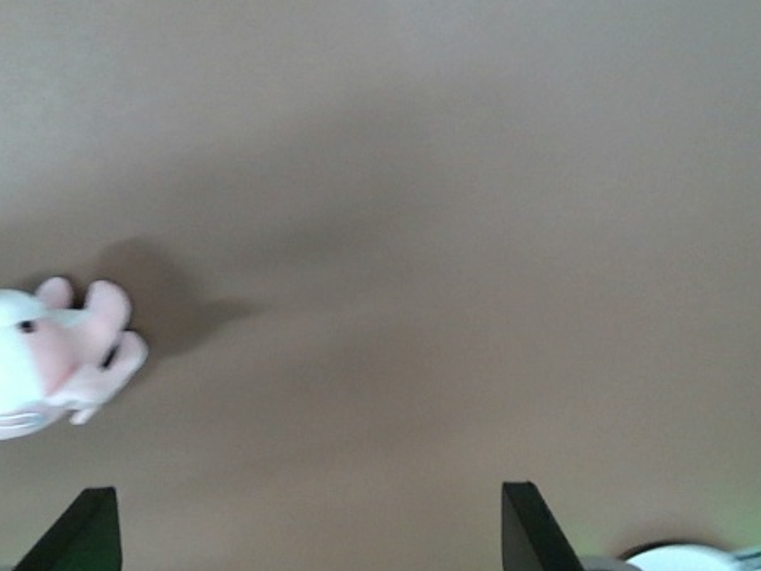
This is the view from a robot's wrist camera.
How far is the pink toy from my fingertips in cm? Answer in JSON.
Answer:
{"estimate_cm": 39.6}
